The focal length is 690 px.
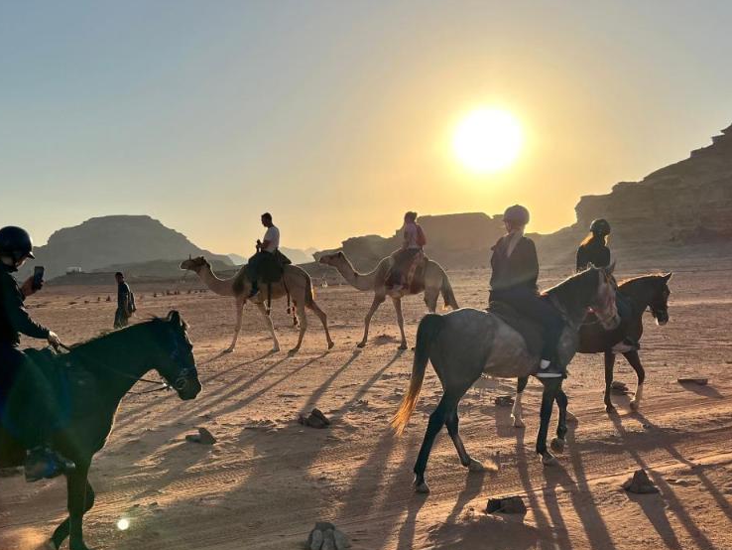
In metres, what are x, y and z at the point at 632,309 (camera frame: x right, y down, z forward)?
(4.50, 0.62, 12.18)

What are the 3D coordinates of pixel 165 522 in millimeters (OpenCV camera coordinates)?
(-2076, 2561, 6849)

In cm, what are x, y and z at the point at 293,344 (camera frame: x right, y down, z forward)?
(-213, 205, 1987)

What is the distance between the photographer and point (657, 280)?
506 inches

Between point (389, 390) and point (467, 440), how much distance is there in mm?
3430

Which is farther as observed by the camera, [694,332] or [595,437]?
[694,332]

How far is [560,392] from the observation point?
30.2 ft

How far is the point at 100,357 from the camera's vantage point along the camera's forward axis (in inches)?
248

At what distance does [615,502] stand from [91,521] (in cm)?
550

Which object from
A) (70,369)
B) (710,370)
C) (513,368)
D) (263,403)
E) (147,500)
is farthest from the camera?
(710,370)

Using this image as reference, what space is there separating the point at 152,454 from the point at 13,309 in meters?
4.37

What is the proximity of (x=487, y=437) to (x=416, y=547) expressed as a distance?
164 inches

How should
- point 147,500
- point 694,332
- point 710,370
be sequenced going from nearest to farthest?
point 147,500
point 710,370
point 694,332

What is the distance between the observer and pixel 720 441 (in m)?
9.62

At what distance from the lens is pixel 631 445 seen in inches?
379

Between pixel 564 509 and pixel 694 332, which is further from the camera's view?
pixel 694 332

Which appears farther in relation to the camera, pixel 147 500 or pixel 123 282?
pixel 123 282

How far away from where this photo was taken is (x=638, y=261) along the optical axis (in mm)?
68834

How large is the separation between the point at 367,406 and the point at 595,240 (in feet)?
15.3

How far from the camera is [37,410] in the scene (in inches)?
223

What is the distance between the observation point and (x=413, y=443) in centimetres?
988

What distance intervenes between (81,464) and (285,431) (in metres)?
4.69

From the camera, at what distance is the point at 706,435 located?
32.7ft
